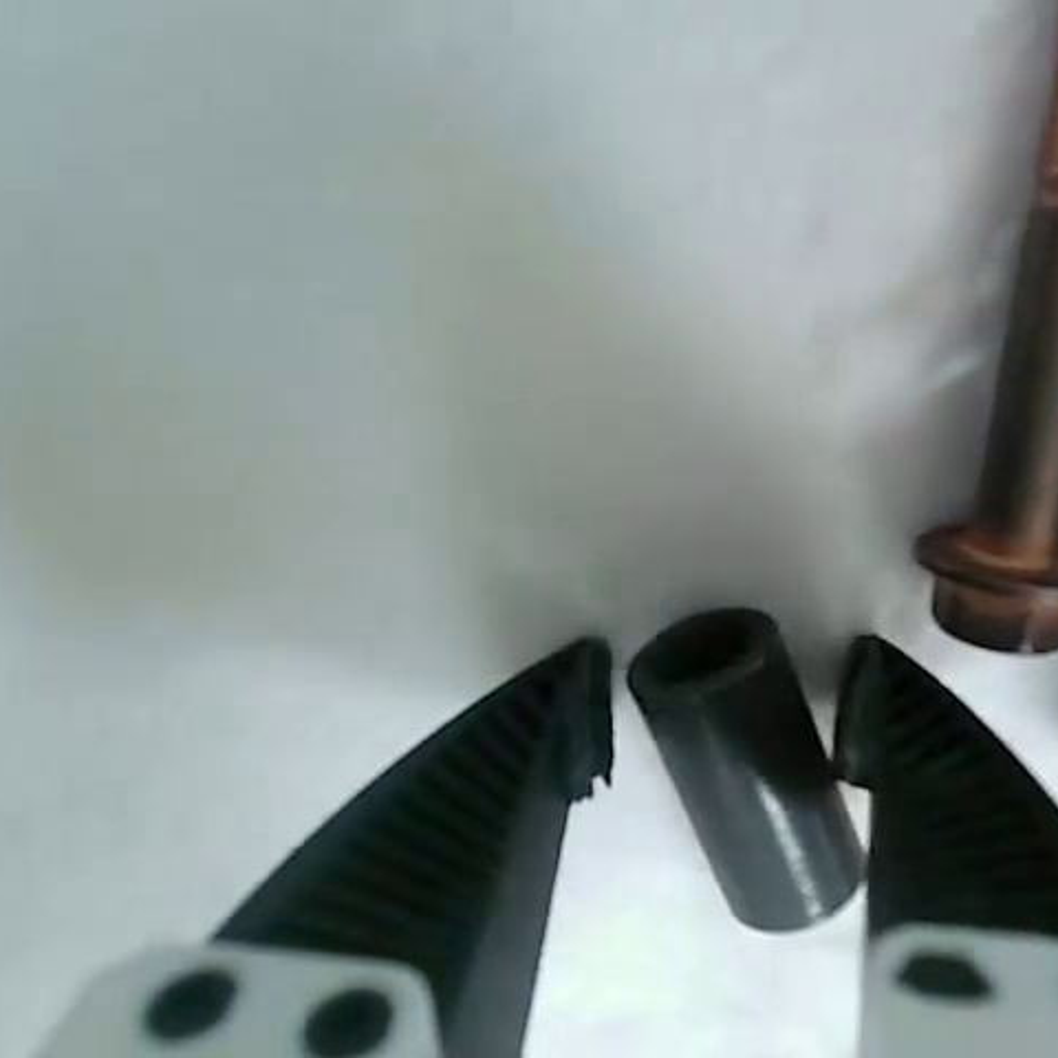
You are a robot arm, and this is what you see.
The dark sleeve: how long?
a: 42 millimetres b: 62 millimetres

a

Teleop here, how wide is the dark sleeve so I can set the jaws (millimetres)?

19 millimetres

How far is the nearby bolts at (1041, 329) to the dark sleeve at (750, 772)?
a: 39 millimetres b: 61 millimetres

b

